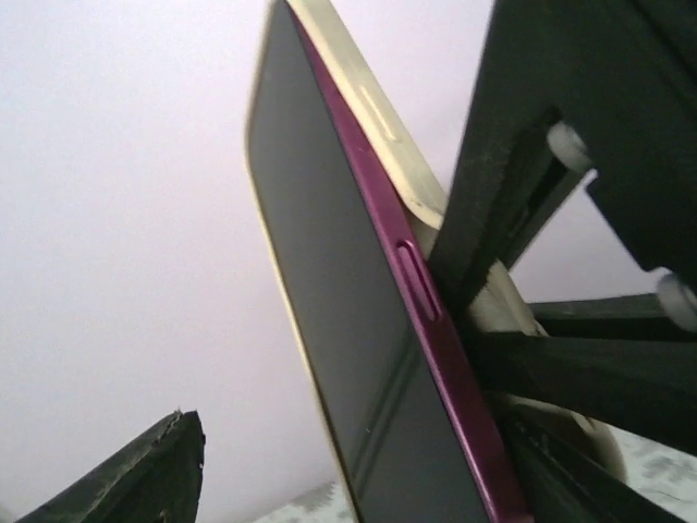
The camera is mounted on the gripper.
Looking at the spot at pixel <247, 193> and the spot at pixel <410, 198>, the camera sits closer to the spot at pixel <410, 198>.
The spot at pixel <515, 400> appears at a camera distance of three inches.
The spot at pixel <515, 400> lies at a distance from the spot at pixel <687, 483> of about fifteen inches.
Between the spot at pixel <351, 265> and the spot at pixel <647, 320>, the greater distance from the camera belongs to the spot at pixel <351, 265>.
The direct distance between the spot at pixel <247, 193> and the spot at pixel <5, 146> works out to eight inches.
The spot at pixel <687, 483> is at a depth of fourteen inches.
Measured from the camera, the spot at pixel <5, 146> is fifteen inches away.
